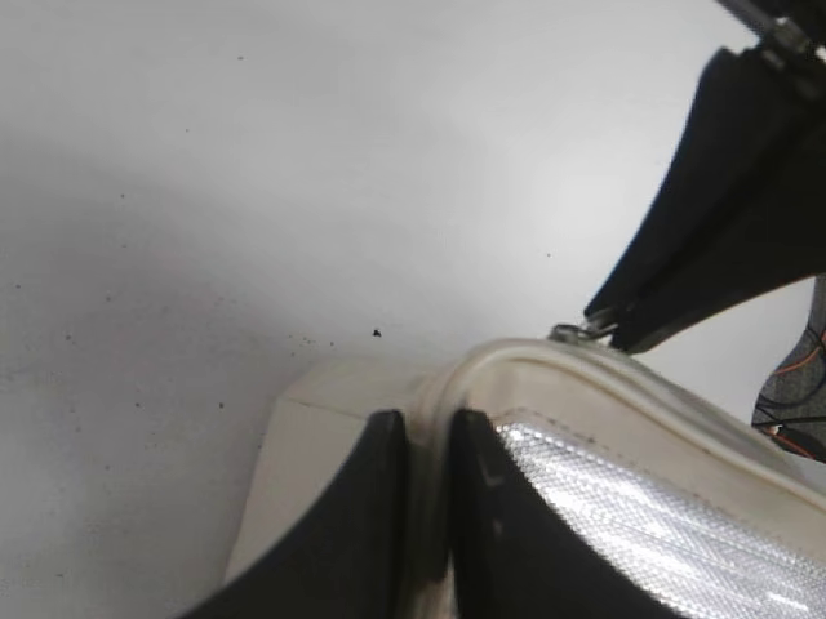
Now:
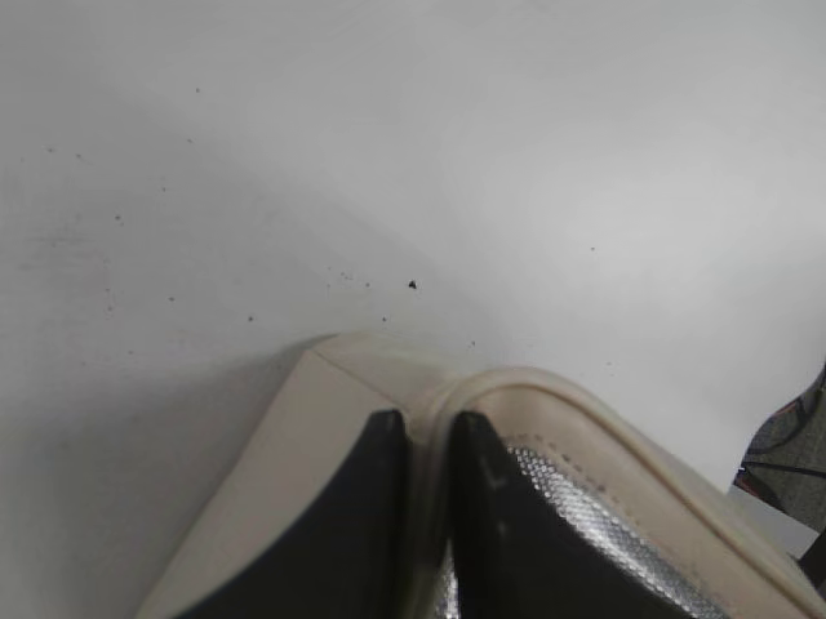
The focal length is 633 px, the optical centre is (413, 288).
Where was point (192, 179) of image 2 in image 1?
[134, 283]
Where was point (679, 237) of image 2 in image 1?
[631, 223]
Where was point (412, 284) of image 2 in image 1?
[376, 332]
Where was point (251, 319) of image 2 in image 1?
[221, 405]
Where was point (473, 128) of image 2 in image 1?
[400, 167]
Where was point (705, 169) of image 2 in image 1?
[640, 151]
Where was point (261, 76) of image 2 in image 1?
[180, 168]
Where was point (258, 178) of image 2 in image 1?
[199, 266]
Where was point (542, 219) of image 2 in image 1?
[491, 238]
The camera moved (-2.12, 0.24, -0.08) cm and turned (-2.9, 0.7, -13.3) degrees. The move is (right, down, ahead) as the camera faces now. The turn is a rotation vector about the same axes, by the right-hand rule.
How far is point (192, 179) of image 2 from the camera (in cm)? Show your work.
Match in image 1: (134, 283)
Lens distortion: small
With the camera's turn undone = (134, 283) rotated by (2.9, -0.7, 13.3) degrees = (136, 185)
Shift in x = 136 - 192 = -56 px
Pixels from centre = 136 - 413 = -277 px
Depth = (focal length * move right - pixels from centre * move ahead) / shift = (633 * (-2.12) - (-277) * (-0.08)) / (-56) = (-1341.96 - 22.16) / (-56) = -1364.12 / (-56) = 24.4 cm
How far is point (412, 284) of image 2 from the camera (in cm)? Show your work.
Match in image 1: (376, 332)
Lens distortion: small
With the camera's turn undone = (376, 332) rotated by (2.9, -0.7, 13.3) degrees = (363, 290)
Shift in x = 363 - 412 = -49 px
Pixels from centre = 363 - 413 = -50 px
Depth = (focal length * move right - pixels from centre * move ahead) / shift = (633 * (-2.12) - (-50) * (-0.08)) / (-49) = (-1341.96 - 4) / (-49) = -1345.96 / (-49) = 27.5 cm
